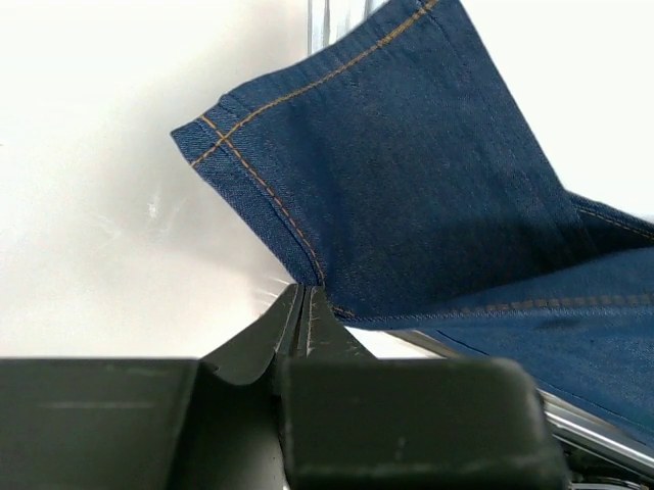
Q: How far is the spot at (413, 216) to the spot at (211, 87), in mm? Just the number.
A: 174
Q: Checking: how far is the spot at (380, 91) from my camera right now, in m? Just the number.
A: 0.200
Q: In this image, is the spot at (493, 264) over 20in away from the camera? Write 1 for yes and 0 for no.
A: 0
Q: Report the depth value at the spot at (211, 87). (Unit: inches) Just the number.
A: 11.1
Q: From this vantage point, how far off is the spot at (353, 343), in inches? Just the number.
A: 3.6
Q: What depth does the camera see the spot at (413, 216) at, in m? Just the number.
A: 0.216
